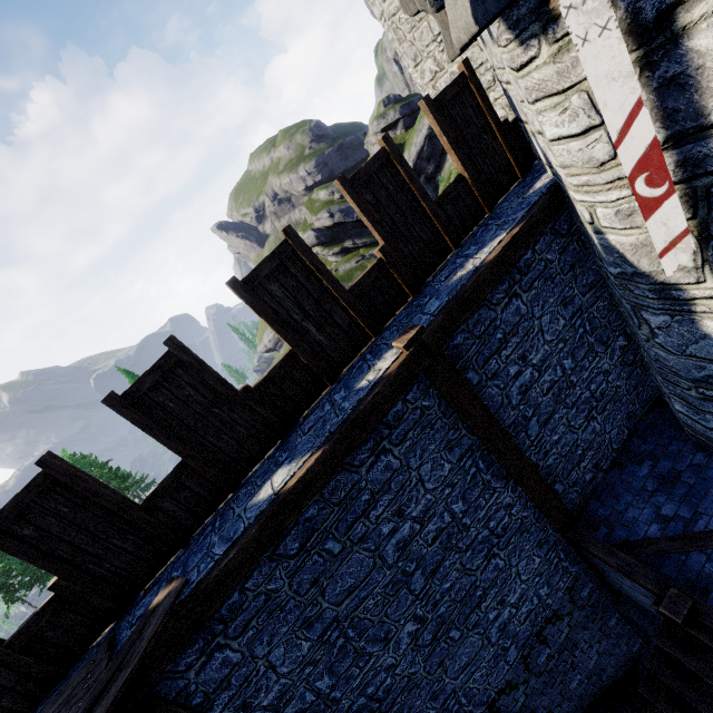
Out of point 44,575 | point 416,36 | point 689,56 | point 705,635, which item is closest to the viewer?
point 689,56

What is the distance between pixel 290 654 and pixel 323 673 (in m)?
0.67

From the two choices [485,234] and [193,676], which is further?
[485,234]

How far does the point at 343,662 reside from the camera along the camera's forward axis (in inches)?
195

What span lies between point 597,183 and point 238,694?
289 inches

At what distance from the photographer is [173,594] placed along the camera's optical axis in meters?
3.88

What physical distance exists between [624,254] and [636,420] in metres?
4.26

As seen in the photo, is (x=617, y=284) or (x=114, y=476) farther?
(x=114, y=476)

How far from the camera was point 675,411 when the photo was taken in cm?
629

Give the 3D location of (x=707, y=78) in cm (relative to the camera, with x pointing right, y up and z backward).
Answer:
(269, 213, -273)

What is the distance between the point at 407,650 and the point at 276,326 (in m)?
5.23

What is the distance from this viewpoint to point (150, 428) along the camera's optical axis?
4.45m

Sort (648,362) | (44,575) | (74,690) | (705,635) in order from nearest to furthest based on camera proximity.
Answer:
(74,690) < (705,635) < (648,362) < (44,575)

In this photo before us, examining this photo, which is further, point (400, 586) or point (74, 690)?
point (400, 586)

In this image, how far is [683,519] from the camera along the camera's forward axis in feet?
18.4

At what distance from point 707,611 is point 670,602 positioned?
15.2 inches

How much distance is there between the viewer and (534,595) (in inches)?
255

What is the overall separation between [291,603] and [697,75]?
21.6 ft

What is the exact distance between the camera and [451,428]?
16.9ft

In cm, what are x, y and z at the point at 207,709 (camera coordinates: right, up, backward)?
(-178, -421, -426)

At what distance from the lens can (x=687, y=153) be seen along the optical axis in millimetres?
3158

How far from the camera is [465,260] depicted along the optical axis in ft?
17.6

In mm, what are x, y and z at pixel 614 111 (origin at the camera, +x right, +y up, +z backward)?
(2217, 2102, -3064)
